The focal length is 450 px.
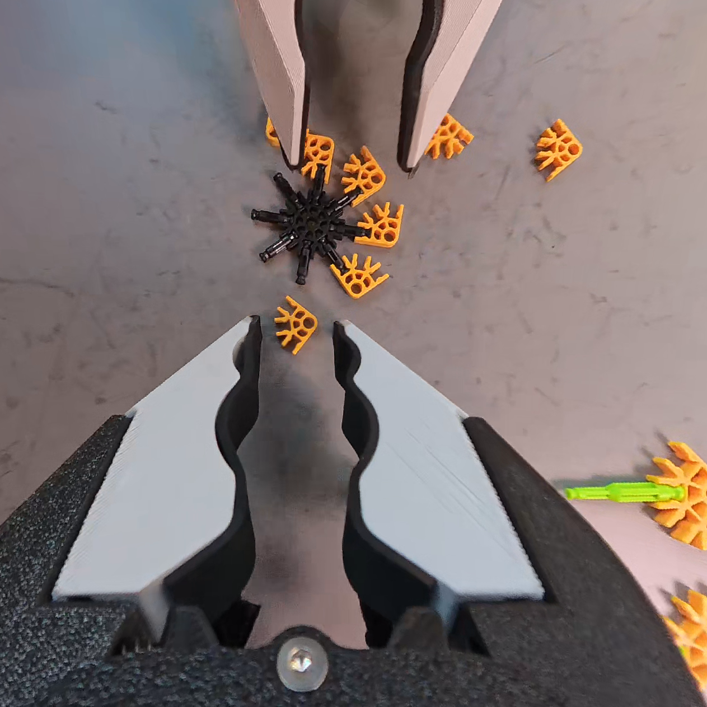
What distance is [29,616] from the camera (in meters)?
0.054

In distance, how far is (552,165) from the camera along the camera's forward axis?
0.553 ft

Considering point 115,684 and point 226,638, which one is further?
point 226,638

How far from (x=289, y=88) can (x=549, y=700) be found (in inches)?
5.39

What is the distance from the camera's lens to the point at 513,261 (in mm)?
165

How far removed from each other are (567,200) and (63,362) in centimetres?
18.3

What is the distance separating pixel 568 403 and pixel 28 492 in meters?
0.188

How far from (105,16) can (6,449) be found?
0.505 ft

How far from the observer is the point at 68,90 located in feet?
0.494

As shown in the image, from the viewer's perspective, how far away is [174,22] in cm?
15.6

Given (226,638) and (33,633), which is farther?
(226,638)

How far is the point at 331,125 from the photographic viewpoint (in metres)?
0.161

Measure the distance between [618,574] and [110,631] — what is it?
0.072 meters

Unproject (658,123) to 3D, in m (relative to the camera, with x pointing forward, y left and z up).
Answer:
(0.174, -0.103, 0.079)

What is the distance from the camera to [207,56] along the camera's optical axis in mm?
157

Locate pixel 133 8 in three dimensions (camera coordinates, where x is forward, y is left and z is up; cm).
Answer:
(15.5, 7.8, 12.0)

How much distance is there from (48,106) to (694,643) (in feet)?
0.927

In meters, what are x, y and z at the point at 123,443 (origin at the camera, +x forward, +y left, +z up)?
(0.083, 0.045, -0.018)

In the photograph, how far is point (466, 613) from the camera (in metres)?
0.062

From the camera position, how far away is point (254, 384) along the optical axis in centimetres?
13.4
